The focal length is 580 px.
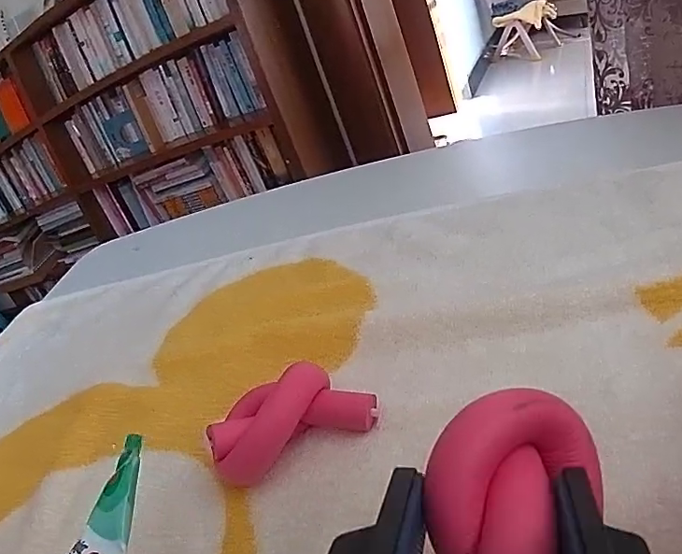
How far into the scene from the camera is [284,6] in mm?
1269

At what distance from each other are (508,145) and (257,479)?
33.4 cm

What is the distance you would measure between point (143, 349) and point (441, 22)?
8.166 ft

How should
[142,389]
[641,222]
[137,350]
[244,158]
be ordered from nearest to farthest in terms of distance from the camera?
[641,222] < [142,389] < [137,350] < [244,158]

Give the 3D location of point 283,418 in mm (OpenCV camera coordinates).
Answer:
(-24, 54, 219)

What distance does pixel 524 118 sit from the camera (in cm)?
237.0

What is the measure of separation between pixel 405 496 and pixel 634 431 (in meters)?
0.111

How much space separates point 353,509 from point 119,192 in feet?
5.462

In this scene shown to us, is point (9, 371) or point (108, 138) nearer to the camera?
point (9, 371)

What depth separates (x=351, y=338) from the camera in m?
0.286

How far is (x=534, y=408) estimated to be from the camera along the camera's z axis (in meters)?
0.116

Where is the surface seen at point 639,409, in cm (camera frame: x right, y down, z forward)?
(10.4, 4.6, 17.9)

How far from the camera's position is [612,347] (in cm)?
21.0

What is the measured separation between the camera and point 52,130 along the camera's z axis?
1583 mm

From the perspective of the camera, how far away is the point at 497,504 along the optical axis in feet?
0.332

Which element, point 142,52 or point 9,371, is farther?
point 142,52

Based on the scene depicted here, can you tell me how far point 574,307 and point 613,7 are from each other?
346 mm

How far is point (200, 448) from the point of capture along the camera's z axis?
0.262m

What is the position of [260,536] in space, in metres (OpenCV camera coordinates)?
(-0.035, 0.097, 0.204)

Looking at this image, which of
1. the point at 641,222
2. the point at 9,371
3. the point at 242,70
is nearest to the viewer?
the point at 641,222

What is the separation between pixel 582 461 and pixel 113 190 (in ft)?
5.779

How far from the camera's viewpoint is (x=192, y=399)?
0.300 meters
